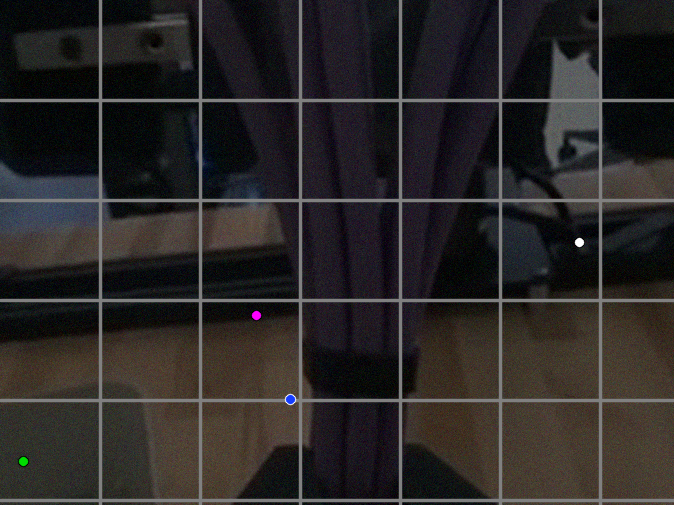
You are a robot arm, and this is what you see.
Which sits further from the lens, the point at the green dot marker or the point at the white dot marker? The point at the white dot marker.
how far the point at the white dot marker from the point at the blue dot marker Around 8.8 in.
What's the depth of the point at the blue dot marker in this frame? Around 20.6 in.
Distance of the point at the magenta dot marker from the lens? Around 23.9 in.
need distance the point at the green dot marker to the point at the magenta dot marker Around 8.8 in.
